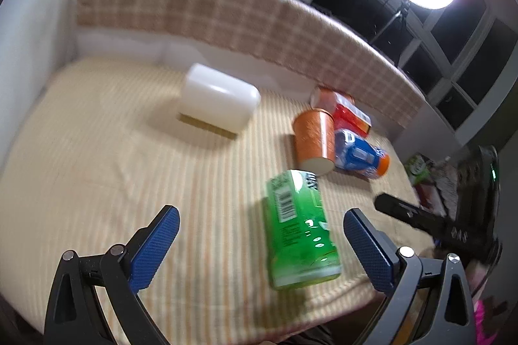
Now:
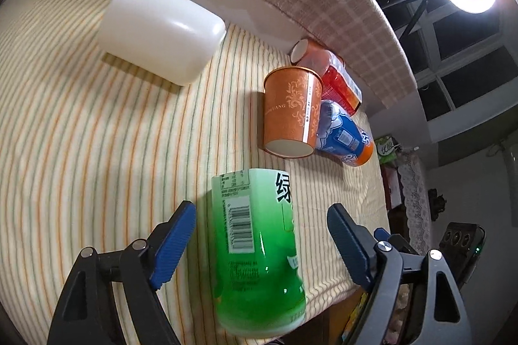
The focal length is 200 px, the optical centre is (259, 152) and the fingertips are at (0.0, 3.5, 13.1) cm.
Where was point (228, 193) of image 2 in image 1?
[276, 187]
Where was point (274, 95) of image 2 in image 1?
[299, 131]
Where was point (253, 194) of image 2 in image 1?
[291, 184]
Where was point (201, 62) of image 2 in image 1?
[247, 117]
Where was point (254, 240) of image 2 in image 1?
[296, 211]
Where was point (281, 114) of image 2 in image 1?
[306, 143]
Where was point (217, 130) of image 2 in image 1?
[265, 159]
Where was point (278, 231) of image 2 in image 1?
[311, 206]
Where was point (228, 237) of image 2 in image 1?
[278, 213]
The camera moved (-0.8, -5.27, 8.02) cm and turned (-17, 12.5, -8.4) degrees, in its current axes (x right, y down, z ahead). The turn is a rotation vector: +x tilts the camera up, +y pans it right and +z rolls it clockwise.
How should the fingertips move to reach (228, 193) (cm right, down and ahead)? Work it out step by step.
In image 1: (276, 187)
Lens distortion: small
Corrected for the turn = (276, 187) rotated by (17, -12.5, 8.4) degrees = (231, 126)
Shift in y = 126 − 193 = -67 px
Pixels from centre = 126 − 152 = -26 px
Depth = (focal length × move down − pixels from centre × move ahead) ÷ shift = (200 × (-5.27) − (-26) × 8.02) ÷ (-67) = (-1054 − (-208.52)) ÷ (-67) = -845.48 ÷ (-67) = 12.6 cm
Right of the camera = (x − centre x) × depth ÷ focal length = (228 − 259) × 12.6 ÷ 200 = -2.0 cm
Down from the camera = (y − centre y) × depth ÷ focal length = (193 − 152) × 12.6 ÷ 200 = 2.6 cm
Offset = (right, down, depth) − fingertips = (-2.0, 2.6, 12.6) − (0.0, 3.5, 13.1) = (-2.0, -0.9, -0.5) cm
If I closed now, would that point be between the fingertips? yes
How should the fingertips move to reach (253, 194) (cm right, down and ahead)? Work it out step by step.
In image 1: (291, 184)
Lens distortion: small
Corrected for the turn = (291, 184) rotated by (17, -12.5, 8.4) degrees = (246, 125)
Shift in y = 125 − 194 = -69 px
Pixels from centre = 125 − 152 = -27 px
Depth = (focal length × move down − pixels from centre × move ahead) ÷ shift = (200 × (-5.27) − (-27) × 8.02) ÷ (-69) = (-1054 − (-216.54)) ÷ (-69) = -837.46 ÷ (-69) = 12.1 cm
Right of the camera = (x − centre x) × depth ÷ focal length = (253 − 259) × 12.1 ÷ 200 = -0.4 cm
Down from the camera = (y − centre y) × depth ÷ focal length = (194 − 152) × 12.1 ÷ 200 = 2.5 cm
Offset = (right, down, depth) − fingertips = (-0.4, 2.5, 12.1) − (0.0, 3.5, 13.1) = (-0.4, -1.0, -1.0) cm
If I closed now, would that point be between the fingertips? maybe
